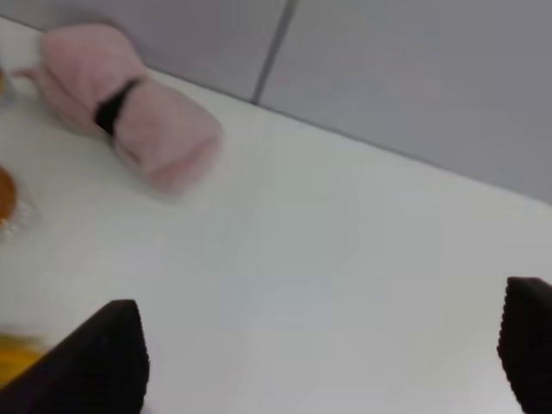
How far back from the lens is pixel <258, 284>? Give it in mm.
526 mm.
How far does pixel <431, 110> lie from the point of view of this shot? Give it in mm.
514 mm.
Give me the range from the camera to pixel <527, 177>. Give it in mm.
592 mm.
